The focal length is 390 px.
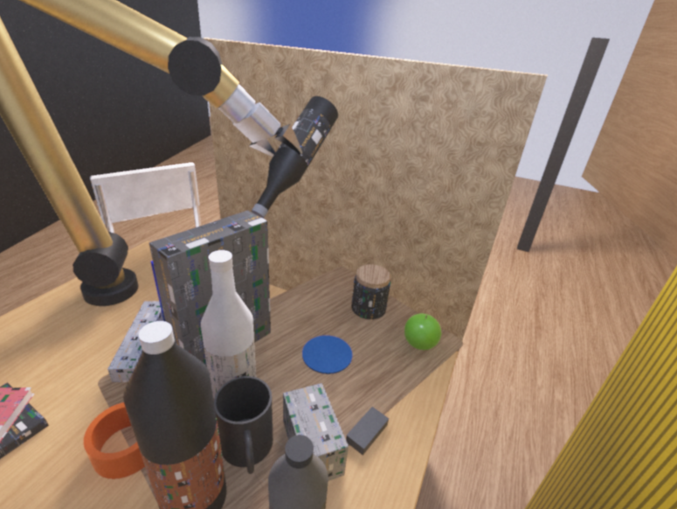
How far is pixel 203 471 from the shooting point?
1.504 ft

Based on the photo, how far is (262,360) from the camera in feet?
2.503

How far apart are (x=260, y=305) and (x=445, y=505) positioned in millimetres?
1144

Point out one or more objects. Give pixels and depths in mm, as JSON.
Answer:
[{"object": "block", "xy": [367, 430], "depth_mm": 629}, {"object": "bottle", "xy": [298, 481], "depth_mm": 409}]

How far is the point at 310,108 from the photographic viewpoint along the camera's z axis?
0.849 m

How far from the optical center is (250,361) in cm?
60.6

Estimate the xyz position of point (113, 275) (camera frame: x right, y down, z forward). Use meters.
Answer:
(-0.493, 0.046, 0.839)

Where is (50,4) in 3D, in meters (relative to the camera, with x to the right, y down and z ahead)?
(-0.447, -0.387, 0.592)

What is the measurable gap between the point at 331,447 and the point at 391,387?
0.719 feet

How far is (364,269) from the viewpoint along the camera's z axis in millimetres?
876

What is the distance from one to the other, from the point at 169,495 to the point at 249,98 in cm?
65.6

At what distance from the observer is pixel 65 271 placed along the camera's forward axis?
7.898ft

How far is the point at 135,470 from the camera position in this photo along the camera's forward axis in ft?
1.841

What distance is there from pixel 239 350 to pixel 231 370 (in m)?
0.039

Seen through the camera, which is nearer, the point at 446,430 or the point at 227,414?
the point at 227,414

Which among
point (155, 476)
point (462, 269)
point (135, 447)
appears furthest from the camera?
point (462, 269)

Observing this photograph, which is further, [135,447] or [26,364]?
[26,364]

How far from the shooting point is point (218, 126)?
1229mm
